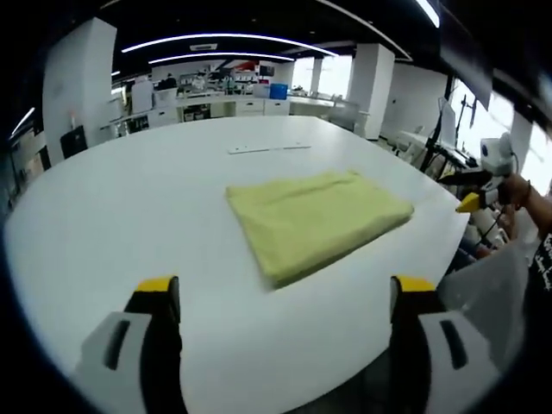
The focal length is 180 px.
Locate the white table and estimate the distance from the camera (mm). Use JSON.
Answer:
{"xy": [129, 198], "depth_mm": 305}

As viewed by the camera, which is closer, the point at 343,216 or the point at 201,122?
the point at 343,216

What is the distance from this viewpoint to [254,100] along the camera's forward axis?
2186 mm

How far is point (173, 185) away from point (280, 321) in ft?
1.170

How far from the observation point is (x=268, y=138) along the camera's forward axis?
68.5 centimetres

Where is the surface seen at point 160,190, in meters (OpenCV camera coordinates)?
(-0.277, -0.029, 0.343)

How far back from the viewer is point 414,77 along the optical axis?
2.805 meters

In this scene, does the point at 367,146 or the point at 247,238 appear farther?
the point at 367,146

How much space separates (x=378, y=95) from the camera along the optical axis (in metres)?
3.312

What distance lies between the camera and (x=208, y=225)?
0.281 meters

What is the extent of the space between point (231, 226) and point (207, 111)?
485.7cm

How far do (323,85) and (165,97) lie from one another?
4841 mm

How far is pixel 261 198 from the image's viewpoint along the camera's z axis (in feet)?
1.141

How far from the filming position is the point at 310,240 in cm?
27.4

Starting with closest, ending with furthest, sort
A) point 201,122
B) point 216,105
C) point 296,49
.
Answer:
point 201,122 → point 216,105 → point 296,49

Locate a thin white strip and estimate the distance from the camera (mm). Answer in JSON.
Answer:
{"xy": [267, 148], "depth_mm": 587}

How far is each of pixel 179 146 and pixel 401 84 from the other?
5.224m

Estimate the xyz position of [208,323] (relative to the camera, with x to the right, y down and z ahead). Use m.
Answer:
(-0.083, 0.133, 0.157)

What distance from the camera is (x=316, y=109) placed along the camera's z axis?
114.32 inches

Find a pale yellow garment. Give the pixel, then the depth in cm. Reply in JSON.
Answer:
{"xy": [317, 218], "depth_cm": 31.6}
